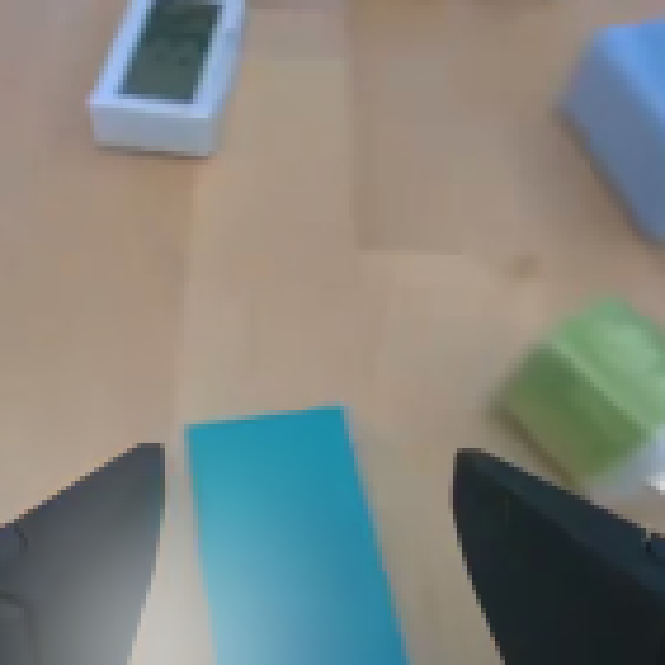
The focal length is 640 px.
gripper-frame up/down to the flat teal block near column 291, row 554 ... 2 centimeters down
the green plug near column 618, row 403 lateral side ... right
